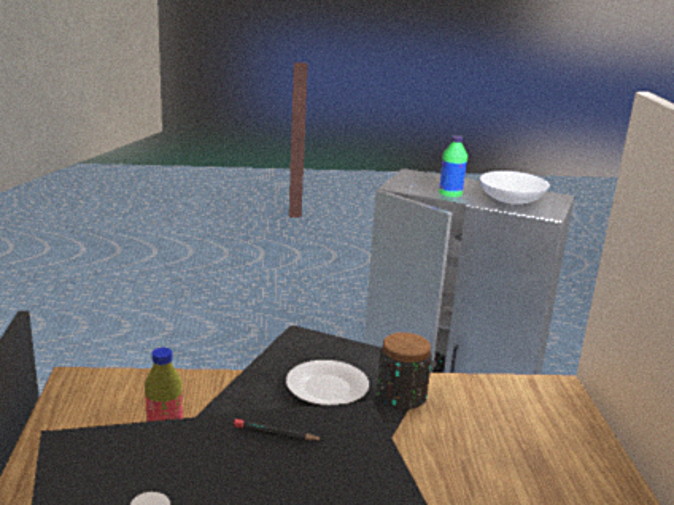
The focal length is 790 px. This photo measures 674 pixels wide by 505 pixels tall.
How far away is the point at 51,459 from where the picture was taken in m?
0.782

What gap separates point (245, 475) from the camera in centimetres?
78.0

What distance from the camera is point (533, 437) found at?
1.320 metres

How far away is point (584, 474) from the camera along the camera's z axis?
123.9 cm

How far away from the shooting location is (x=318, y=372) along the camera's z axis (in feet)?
4.762

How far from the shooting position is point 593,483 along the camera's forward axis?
1.219 metres

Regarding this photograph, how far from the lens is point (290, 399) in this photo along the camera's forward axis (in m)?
1.376

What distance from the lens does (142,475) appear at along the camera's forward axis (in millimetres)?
769

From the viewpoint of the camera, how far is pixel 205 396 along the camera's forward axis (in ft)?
4.492
